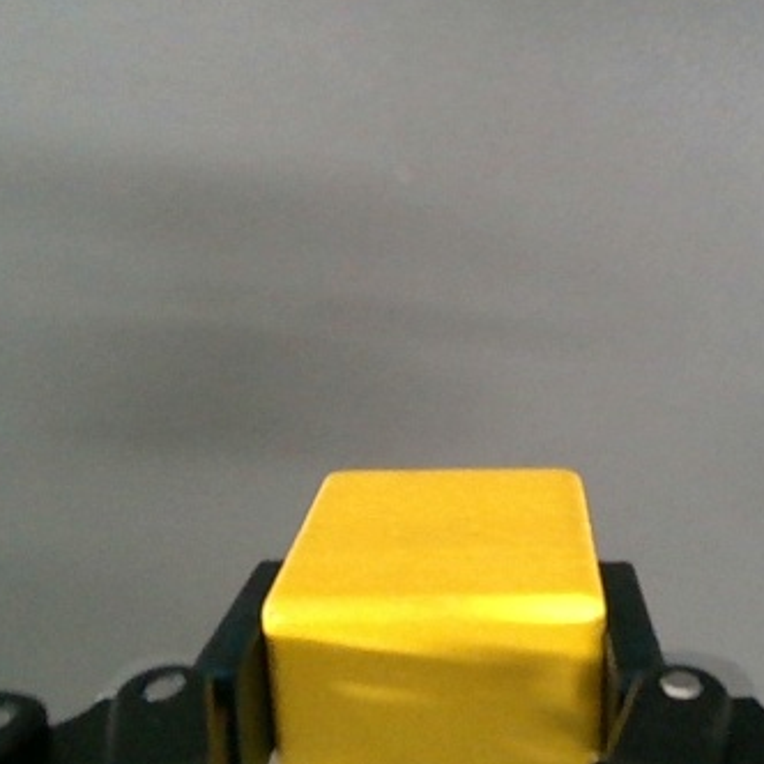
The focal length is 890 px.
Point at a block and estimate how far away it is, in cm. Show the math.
Location: (433, 636)
Opposite edges: (268, 661), (606, 661)
Size in the image = 606 - 268 = 338 px
Actual size ≈ 4.9 cm
Distance from the camera = focal length * actual size / size in the image = 890 * 4.9 / 338 = 12.9 cm
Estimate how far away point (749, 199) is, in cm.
36.7
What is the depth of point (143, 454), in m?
0.410
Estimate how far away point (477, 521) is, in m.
0.152
